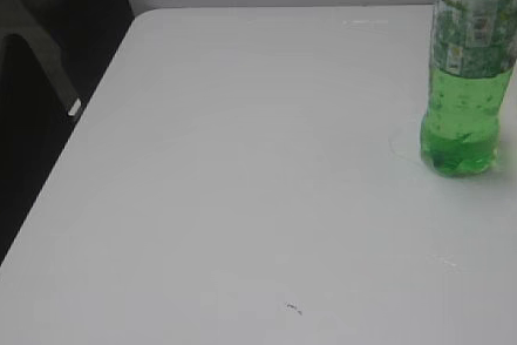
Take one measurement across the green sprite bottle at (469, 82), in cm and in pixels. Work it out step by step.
Actual size ≈ 5.5 cm
Edges: (428, 78), (507, 86)
Apparent size = sqrt((507 - 428)^2 + (86 - 78)^2) = 79 px
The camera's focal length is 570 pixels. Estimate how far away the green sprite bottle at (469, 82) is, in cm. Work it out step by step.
Depth = focal length * actual size / apparent size = 570 * 5.5 / 79 = 39.7 cm
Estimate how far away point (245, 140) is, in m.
0.519
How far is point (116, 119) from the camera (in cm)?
55.1
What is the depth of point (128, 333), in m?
0.399
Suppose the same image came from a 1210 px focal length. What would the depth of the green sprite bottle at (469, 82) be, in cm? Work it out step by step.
Depth = focal length * actual size / apparent size = 1210 * 5.5 / 79 = 84.2 cm
